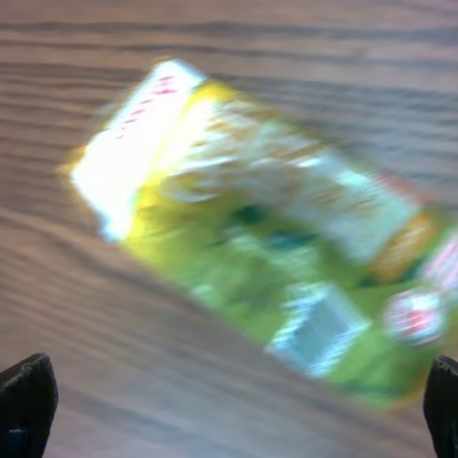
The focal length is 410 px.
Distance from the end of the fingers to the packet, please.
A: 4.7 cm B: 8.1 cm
A
